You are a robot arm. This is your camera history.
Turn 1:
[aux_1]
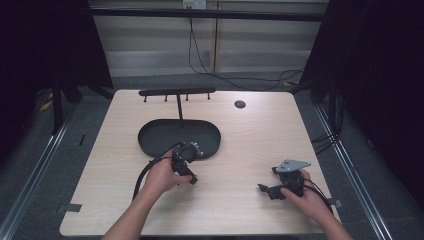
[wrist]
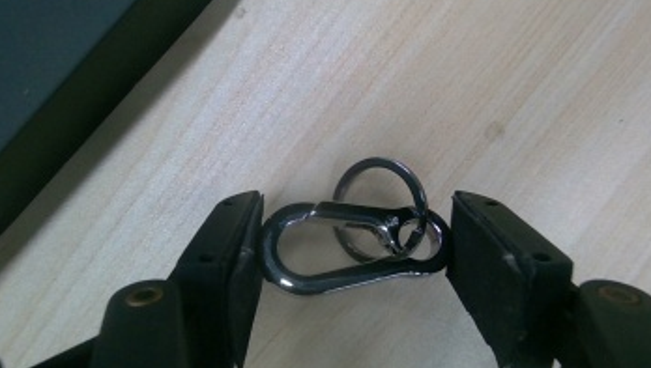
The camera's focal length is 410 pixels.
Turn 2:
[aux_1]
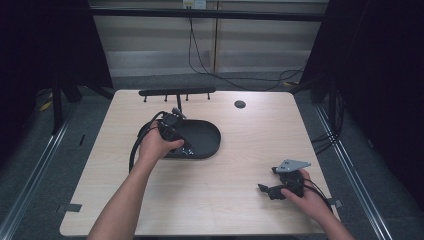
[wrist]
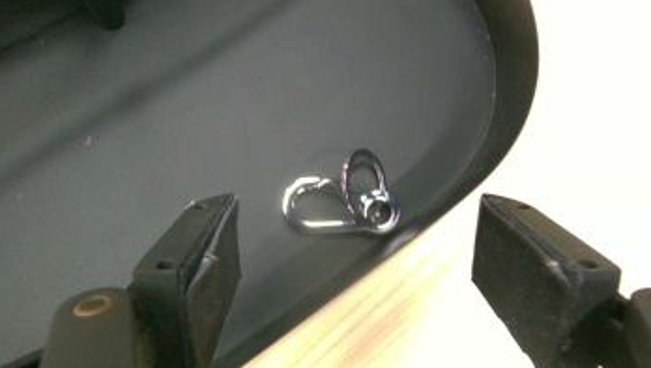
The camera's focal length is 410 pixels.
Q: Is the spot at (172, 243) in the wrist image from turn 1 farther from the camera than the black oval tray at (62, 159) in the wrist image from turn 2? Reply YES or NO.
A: NO.
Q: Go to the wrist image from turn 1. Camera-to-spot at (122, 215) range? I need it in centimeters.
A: 11.6
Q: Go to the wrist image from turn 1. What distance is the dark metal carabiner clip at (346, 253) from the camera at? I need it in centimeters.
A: 12.3
